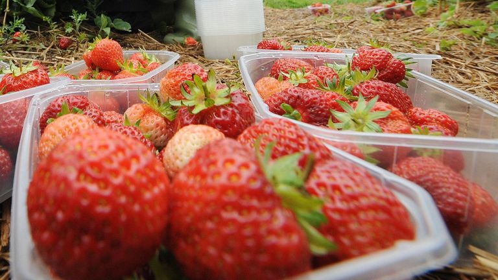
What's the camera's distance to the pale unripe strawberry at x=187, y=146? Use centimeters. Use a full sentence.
The range from the camera to the pale unripe strawberry at x=187, y=146 is 20cm.

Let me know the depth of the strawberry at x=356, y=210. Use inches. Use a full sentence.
The distance between the lens and the strawberry at x=356, y=210 is 6in.

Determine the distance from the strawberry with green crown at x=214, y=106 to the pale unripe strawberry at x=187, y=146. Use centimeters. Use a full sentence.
From the strawberry with green crown at x=214, y=106 to the pale unripe strawberry at x=187, y=146 it is 3cm.

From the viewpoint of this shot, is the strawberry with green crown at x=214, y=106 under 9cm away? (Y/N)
N

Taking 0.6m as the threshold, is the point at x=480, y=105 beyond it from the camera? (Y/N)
N

